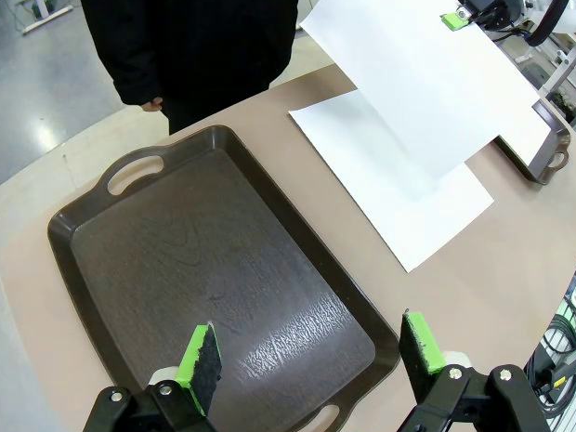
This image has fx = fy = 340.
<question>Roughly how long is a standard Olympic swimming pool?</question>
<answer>An Olympic swimming pool is 50 metres long.</answer>
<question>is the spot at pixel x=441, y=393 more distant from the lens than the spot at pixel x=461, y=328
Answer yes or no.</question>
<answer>no</answer>
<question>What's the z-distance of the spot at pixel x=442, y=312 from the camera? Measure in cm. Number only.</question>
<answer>40.4</answer>
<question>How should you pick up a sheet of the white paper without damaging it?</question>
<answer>I should pinch it gently near an edge and lift it slowly so it doesn't crease or tear.</answer>
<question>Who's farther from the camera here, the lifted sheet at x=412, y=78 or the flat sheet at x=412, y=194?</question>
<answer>flat sheet</answer>
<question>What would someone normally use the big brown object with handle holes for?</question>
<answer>It's a tray, normally used for carrying things like food and drinks.</answer>
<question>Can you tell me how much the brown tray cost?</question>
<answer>No, I can't tell its price from what I can see.</answer>
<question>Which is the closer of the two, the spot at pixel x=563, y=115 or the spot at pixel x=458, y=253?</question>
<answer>spot at pixel x=458, y=253</answer>
